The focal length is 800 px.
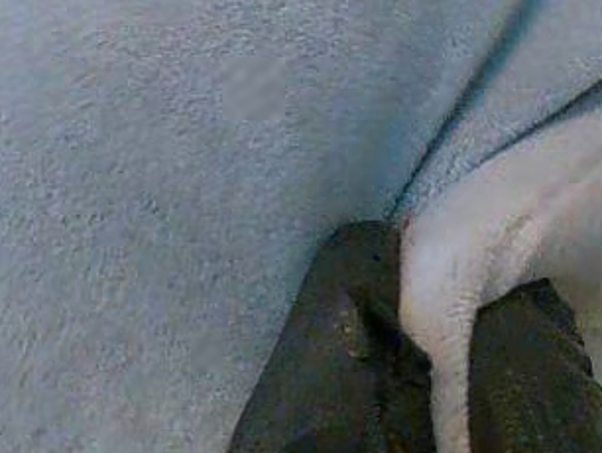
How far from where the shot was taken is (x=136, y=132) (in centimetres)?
8.7

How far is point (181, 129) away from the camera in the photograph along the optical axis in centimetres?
8.8

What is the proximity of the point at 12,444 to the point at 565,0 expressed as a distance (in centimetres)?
7.7

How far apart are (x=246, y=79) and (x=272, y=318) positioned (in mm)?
27

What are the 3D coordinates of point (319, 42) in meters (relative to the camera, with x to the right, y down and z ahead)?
(0.002, -0.021, 0.091)

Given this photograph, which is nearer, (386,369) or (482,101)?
(386,369)

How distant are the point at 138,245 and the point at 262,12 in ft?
0.10

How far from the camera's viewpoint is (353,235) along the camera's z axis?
0.296 feet

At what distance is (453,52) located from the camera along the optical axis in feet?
0.31

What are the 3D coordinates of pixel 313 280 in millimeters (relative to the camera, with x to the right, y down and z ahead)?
(1, 6, 83)

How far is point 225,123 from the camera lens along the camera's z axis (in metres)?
0.09

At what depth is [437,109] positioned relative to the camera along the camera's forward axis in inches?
3.73

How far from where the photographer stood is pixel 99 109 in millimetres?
87

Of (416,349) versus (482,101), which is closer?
(416,349)

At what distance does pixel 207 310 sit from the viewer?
0.09m

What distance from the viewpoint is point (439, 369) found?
0.07 m

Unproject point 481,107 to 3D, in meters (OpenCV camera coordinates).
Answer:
(0.022, -0.014, 0.095)

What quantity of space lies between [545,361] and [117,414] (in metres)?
0.04

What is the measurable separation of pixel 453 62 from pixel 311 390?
0.04 metres

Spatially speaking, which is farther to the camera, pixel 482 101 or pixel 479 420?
pixel 482 101
